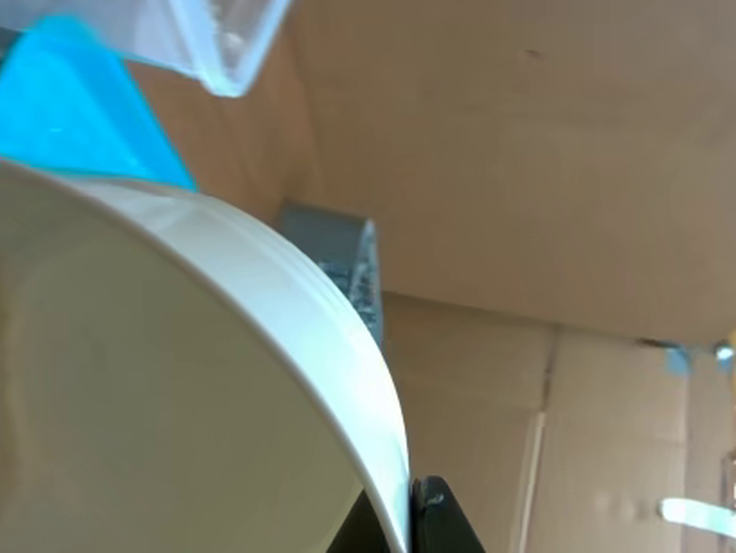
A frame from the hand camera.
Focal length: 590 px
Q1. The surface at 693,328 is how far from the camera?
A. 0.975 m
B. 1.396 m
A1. A

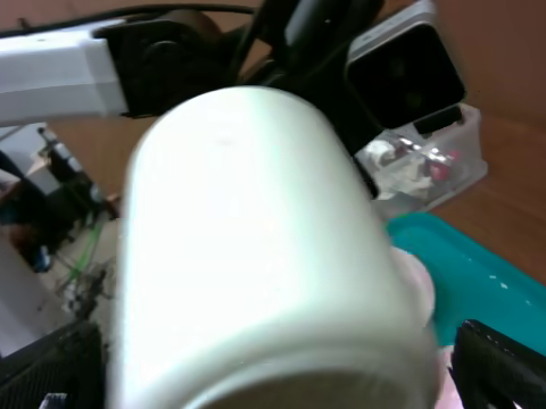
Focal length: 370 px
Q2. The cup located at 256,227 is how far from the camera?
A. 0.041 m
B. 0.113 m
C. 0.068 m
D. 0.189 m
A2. C

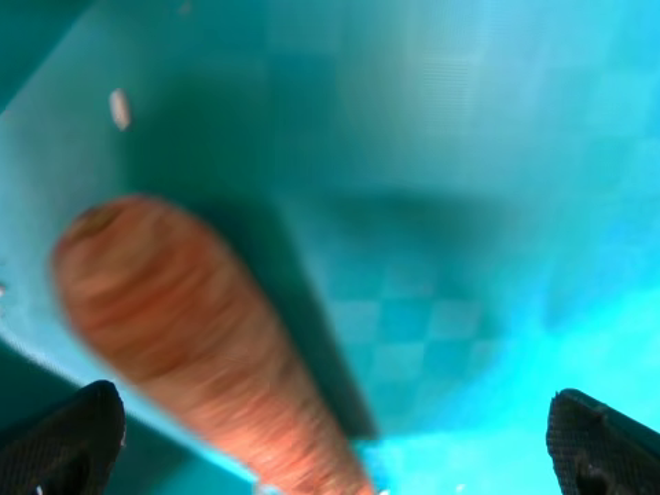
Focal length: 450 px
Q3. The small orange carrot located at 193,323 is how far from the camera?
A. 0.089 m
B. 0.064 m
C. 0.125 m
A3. A

